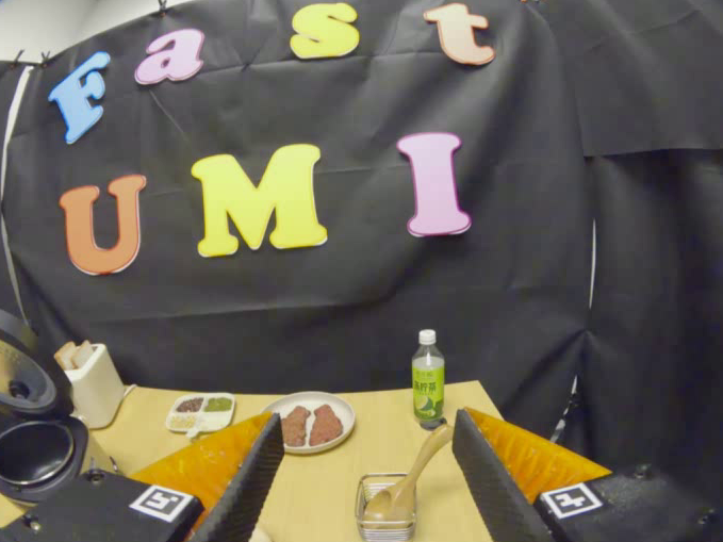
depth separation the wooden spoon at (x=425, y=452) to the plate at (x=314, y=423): 26 cm
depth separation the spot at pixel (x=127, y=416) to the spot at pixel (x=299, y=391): 30 cm
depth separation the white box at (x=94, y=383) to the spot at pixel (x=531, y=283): 32 cm
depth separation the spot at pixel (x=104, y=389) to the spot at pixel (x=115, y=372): 9 cm
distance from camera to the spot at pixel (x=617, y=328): 75 cm
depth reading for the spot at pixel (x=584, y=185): 84 cm
